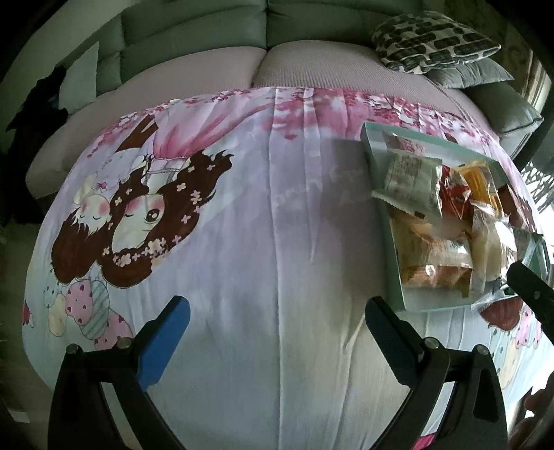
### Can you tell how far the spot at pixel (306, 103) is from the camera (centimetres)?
Roughly 30.0 cm.

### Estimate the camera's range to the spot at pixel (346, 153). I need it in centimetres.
The camera is 24.1 cm from the spot at pixel (346, 153).

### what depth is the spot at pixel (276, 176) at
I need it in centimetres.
22.9 cm or so.

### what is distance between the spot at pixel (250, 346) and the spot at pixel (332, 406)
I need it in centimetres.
8.7 cm or so.

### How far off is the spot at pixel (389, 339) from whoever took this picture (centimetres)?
Depth: 7.8 cm.

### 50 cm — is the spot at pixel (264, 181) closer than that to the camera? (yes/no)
Yes

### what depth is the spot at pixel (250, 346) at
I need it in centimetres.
15.5 cm.

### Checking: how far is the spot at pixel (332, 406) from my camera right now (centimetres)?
12.6 cm.

